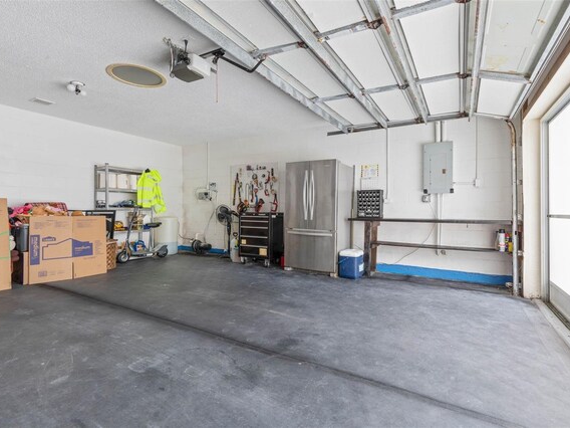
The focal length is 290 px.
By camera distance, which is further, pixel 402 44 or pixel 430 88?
pixel 430 88

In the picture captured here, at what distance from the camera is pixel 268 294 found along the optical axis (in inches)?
149

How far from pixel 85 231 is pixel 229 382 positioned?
4.21m

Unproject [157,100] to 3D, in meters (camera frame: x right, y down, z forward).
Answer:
(-1.97, -1.74, 4.53)

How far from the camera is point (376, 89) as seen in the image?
11.4ft

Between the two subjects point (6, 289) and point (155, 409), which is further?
point (6, 289)

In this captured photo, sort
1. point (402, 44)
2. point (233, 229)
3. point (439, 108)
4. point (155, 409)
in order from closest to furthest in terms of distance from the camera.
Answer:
point (155, 409) < point (402, 44) < point (439, 108) < point (233, 229)

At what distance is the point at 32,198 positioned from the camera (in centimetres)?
521

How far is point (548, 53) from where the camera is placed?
230 centimetres

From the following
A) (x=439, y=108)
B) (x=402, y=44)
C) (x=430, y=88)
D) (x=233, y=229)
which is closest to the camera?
(x=402, y=44)

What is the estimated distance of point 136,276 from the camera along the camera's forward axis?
4.75 metres

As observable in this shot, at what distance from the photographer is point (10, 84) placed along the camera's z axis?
403 centimetres

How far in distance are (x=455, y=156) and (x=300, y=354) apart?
3.98m

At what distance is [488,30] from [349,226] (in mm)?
3578

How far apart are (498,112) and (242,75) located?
132 inches

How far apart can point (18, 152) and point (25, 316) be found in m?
3.49

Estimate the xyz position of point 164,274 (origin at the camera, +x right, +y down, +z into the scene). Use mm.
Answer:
(-2023, 1020, 4919)

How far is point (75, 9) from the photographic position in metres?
2.48

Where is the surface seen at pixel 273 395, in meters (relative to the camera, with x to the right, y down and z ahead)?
(-0.07, 1.07, 1.73)

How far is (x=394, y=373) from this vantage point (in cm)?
195

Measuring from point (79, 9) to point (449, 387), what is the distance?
13.0ft

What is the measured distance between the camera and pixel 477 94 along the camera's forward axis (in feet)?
11.2

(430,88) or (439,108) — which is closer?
(430,88)
